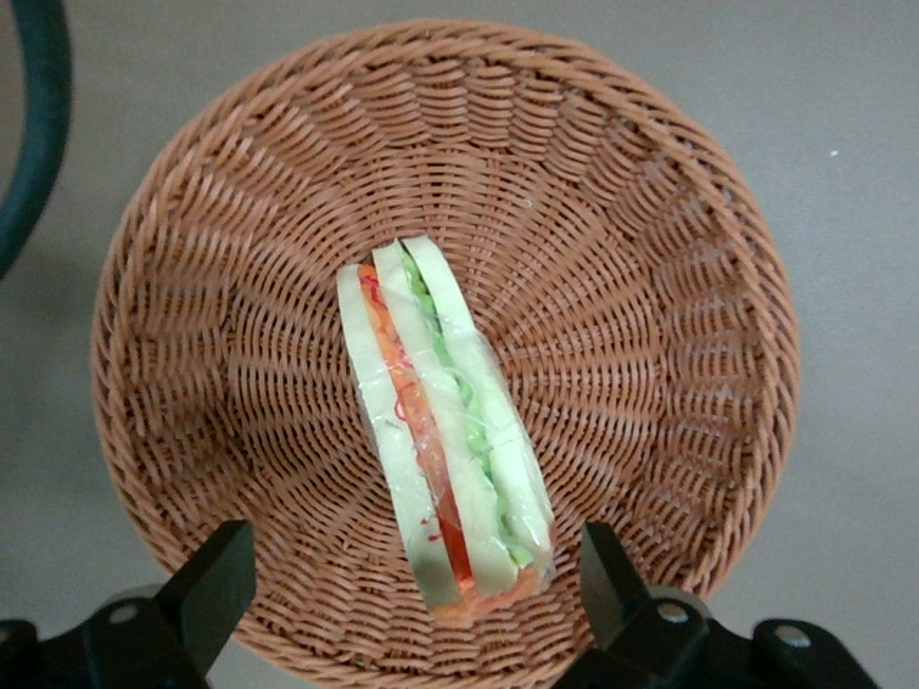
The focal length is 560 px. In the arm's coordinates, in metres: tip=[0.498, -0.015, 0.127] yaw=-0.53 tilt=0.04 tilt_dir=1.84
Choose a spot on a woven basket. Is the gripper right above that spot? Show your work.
Woven basket: at (675, 286)
Spot straight below the gripper: (426, 508)
Error right in the image: about 0.107 m
Error up in the image: about 0.067 m
Image right, in the arm's axes = (cos(yaw), sin(yaw)) = (cos(-0.53), sin(-0.53)) = (0.863, -0.506)
Image up, in the arm's axes = (-sin(yaw), cos(yaw)) = (0.506, 0.863)
Move = error right * image right + error up * image up = 0.107 * (0.863, -0.506) + 0.067 * (0.506, 0.863) = (0.126, 0.004) m
Goal = tip + move = (0.498, -0.015) + (0.126, 0.004) = (0.624, -0.011) m
Length of the move = sqrt(0.126^2 + 0.004^2) = 0.126 m
Lined up (within 0.02 m)? 0.126 >= 0.02, so no
